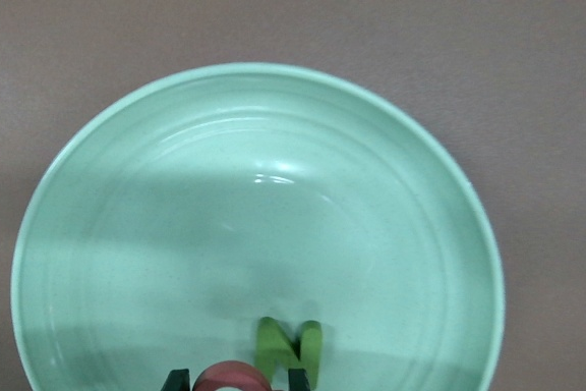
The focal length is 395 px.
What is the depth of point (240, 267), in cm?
17.6
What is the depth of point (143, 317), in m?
0.183
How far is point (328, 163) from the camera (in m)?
0.164
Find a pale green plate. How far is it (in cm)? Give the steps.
Pixel: (240, 182)
Endpoints: (17, 245), (499, 263)
Apparent size = √((499 - 17)² + (263 - 245)²) = 482 px
True size ≈ 18.7 cm
Depth = focal length · true size / apparent size = 395 · 18.7 / 482 = 15.3 cm
